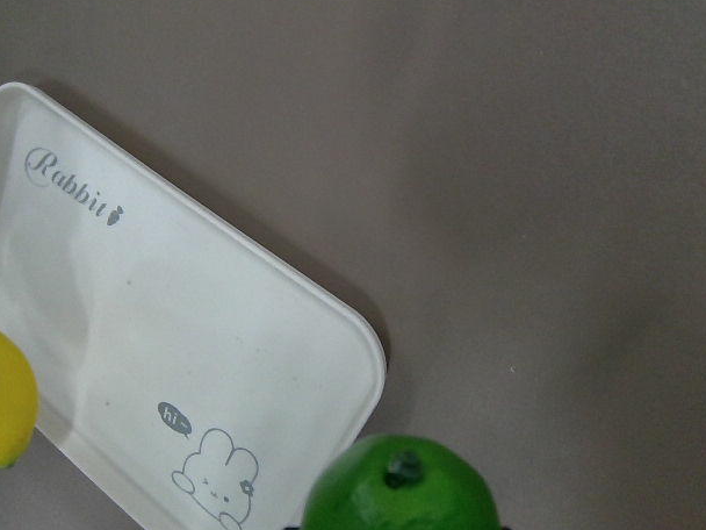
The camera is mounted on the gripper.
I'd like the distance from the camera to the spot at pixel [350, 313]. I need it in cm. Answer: 26.5 cm
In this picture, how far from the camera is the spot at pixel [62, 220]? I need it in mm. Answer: 347 mm
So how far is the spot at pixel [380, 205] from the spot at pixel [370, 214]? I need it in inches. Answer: 0.3 in
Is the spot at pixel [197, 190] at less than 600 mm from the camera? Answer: Yes
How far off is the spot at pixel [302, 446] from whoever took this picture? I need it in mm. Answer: 304 mm
